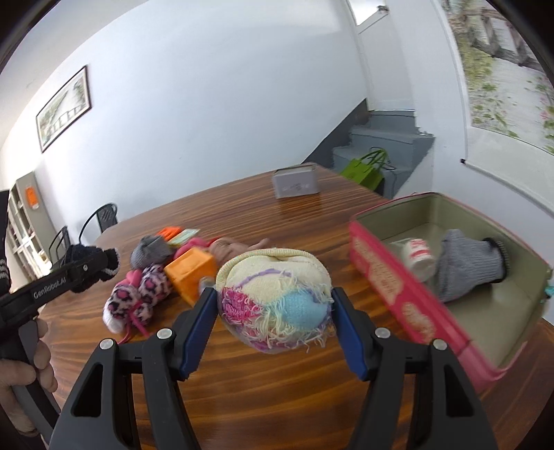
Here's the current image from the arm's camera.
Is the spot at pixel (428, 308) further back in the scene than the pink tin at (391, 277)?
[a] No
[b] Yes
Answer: [a]
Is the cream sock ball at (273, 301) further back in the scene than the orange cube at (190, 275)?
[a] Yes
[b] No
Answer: [b]
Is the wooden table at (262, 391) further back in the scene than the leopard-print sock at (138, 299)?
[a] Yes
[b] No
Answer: [b]
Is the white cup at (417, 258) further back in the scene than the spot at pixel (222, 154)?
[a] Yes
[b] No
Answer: [b]
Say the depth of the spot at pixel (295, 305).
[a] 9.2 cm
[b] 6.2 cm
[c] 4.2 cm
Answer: [a]
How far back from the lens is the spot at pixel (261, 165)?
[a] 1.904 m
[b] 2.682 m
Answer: [a]
